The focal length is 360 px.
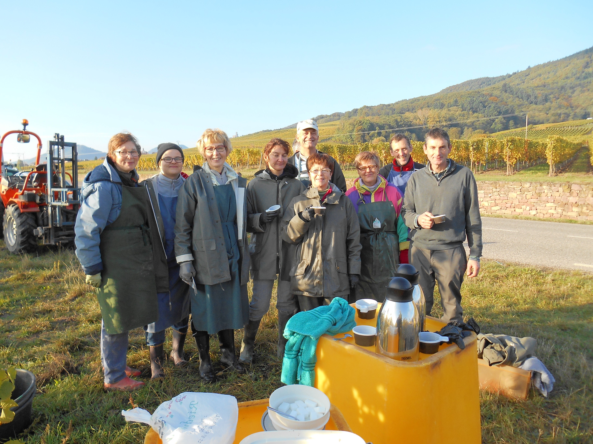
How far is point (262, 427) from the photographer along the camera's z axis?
1.22m

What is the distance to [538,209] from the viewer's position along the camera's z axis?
1480cm

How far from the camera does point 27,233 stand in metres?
7.38

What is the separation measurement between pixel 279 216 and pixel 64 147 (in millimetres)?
6305

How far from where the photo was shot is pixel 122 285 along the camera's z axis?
8.48 ft

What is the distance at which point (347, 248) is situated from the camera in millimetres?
2932

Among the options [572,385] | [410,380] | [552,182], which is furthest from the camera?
[552,182]

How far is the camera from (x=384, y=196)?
3.19 m

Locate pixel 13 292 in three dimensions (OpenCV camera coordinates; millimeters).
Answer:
(-4240, 1055, 5332)

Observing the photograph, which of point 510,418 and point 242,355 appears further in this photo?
point 242,355

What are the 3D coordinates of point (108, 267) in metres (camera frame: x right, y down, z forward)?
(-1.35, 0.33, 2.55)

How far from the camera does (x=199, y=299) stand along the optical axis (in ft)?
9.27

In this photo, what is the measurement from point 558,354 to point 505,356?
0.88 m

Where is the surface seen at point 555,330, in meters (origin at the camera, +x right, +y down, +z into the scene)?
(2.66, 1.12, 3.65)

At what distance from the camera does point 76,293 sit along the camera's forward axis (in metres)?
5.18

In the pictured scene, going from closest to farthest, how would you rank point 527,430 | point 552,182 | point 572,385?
point 527,430 < point 572,385 < point 552,182

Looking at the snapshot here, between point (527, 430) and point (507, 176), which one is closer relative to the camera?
point (527, 430)

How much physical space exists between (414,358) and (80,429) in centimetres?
223

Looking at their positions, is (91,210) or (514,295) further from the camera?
(514,295)

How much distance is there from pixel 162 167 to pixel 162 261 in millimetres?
795

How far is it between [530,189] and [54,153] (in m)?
17.1

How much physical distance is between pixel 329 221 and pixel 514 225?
11.3 m

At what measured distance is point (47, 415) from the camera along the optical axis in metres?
2.49
